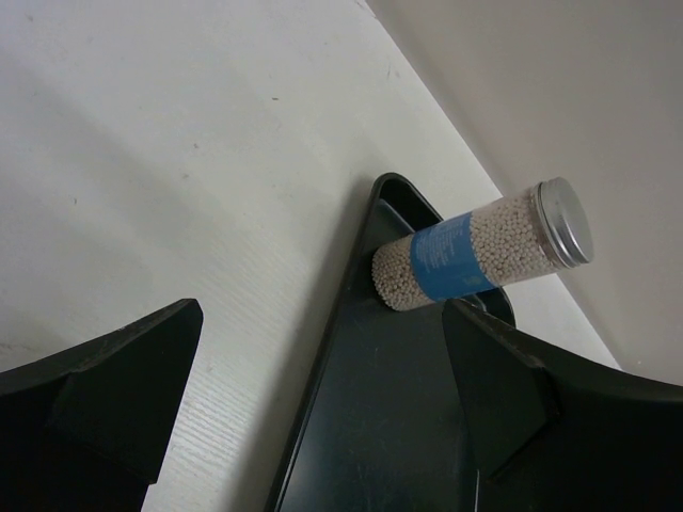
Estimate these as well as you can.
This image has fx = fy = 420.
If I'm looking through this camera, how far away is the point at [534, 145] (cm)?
About 55.8cm.
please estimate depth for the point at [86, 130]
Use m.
0.214m or so.
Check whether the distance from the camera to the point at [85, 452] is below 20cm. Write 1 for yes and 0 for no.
1
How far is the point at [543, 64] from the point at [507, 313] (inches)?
Just about 11.7in.
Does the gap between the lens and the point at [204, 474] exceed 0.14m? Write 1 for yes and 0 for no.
1
